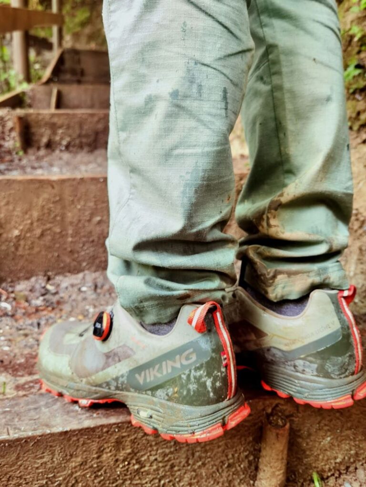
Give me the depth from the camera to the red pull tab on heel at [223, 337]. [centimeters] 81.0 centimeters
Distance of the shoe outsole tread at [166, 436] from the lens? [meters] 0.814 meters
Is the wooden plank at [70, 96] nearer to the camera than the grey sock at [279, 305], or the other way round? the grey sock
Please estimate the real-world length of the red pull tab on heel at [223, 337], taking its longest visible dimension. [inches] 4.8 inches
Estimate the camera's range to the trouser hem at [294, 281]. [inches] 34.4 inches
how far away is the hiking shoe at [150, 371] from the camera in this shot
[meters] 0.825 meters
